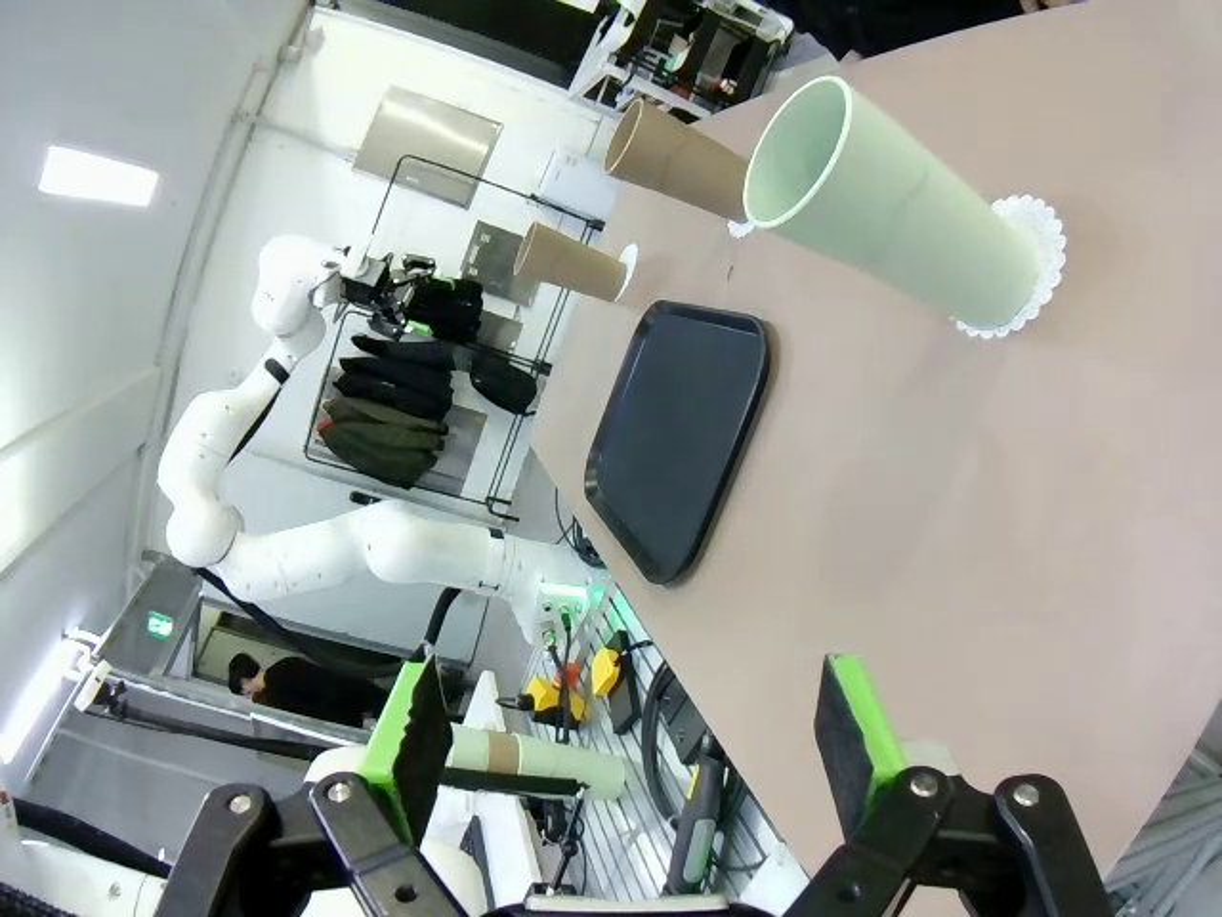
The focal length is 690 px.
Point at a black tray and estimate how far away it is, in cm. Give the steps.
Position in the image: (694, 373)
Endpoints: (627, 552), (719, 310)
Size in pixels = sqrt((719 - 627)^2 + (552 - 310)^2) = 259 px
Real size: about 26.4 cm
Depth = focal length * real size / size in pixels = 690 * 26.4 / 259 = 70.3 cm
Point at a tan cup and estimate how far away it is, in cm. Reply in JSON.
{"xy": [659, 153], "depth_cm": 61.4}
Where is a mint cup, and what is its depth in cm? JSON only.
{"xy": [842, 182], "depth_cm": 27.6}
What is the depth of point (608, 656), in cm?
98.6
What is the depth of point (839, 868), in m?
0.077
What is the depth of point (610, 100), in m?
3.353
